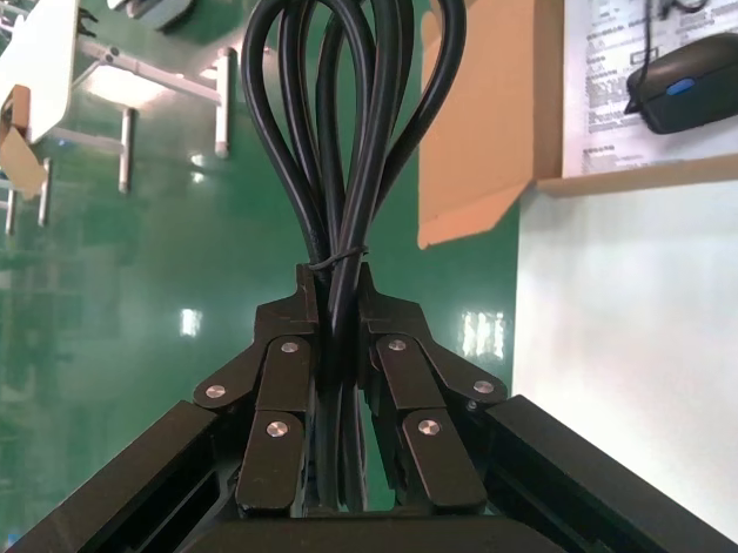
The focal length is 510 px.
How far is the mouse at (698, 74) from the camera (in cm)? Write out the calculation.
Real span: about 5.9 cm
Edge pixels: (688, 45), (714, 121)
Span in pixels = sqrt((714 - 688)^2 + (121 - 45)^2) = 80 px
Depth = focal length * real span / span in pixels = 510 * 5.9 / 80 = 37.6 cm
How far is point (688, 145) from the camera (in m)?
0.393
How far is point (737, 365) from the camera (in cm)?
36.6
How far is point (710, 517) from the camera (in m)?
0.371
